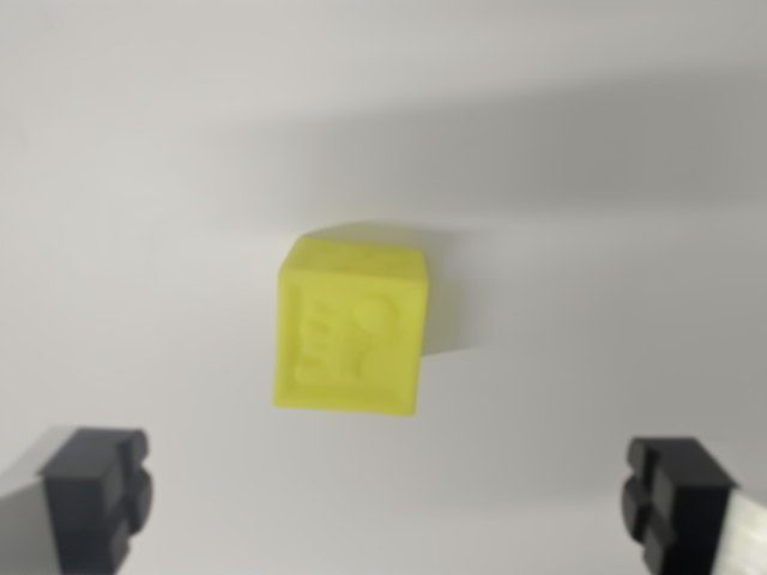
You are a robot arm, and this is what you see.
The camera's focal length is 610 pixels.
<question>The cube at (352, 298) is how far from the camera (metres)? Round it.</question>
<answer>About 0.22 m</answer>
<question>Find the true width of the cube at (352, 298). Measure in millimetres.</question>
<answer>About 52 mm</answer>
